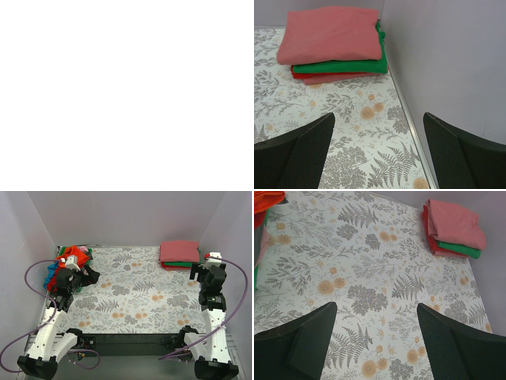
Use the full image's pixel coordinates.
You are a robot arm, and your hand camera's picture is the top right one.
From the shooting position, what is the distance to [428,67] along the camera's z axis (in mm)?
383

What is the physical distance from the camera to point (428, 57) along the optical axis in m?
0.375

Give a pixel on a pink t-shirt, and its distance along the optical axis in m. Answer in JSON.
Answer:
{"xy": [332, 78], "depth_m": 0.462}

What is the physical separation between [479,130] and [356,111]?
30.4 centimetres

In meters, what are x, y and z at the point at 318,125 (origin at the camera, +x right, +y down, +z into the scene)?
(-0.044, 0.021, 0.110)

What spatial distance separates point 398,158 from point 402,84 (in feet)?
0.764

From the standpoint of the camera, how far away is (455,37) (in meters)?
0.293

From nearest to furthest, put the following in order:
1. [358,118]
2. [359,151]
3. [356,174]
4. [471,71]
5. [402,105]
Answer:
[471,71], [356,174], [359,151], [358,118], [402,105]

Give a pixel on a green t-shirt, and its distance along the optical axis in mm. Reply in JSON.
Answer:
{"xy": [340, 66], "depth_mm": 416}

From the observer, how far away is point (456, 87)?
0.311 m

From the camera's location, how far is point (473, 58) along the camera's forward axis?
0.264 m

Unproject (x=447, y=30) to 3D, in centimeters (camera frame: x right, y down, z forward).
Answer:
(13.5, -13.2, 30.9)

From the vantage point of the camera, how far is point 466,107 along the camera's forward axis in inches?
11.60

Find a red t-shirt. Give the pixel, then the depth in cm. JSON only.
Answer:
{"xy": [299, 74], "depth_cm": 42.1}

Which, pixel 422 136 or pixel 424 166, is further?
pixel 422 136

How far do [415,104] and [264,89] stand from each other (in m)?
0.431

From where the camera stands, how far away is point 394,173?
398mm

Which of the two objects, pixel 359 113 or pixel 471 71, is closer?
pixel 471 71

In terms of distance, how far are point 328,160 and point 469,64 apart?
0.376 meters

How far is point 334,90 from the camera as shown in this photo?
18.31 inches
